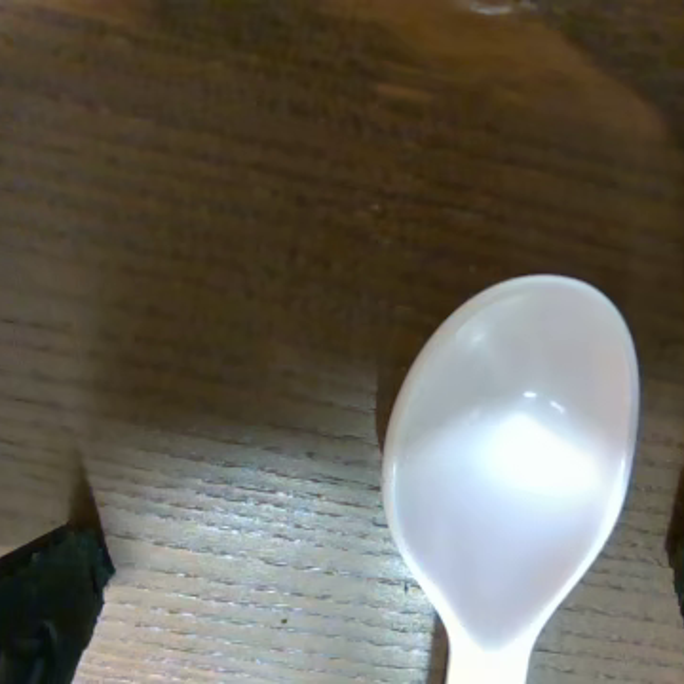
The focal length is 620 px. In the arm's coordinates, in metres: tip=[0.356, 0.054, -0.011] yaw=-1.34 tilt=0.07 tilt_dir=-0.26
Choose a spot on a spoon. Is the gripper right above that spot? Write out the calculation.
Spoon: pixel (512, 434)
Going straight down, the gripper lands at: (376, 553)
Gap right in the picture ~ 0.017 m
Gap up in the picture ~ 0.028 m
Picture right, in the arm's axes = (cos(yaw), sin(yaw)) = (cos(-1.34), sin(-1.34)) = (0.229, -0.973)
Picture up, in the arm's axes = (-sin(yaw), cos(yaw)) = (0.973, 0.229)
Move = gap right * picture right + gap up * picture up = 0.017 * (0.229, -0.973) + 0.028 * (0.973, 0.229) = (0.031, -0.010) m
Goal = tip + move = (0.356, 0.054) + (0.031, -0.010) = (0.387, 0.044) m
Length of the move = sqrt(0.031**2 + (-0.010)**2) = 0.033 m
Lined up (within 0.02 m)? 0.033 >= 0.02, so no
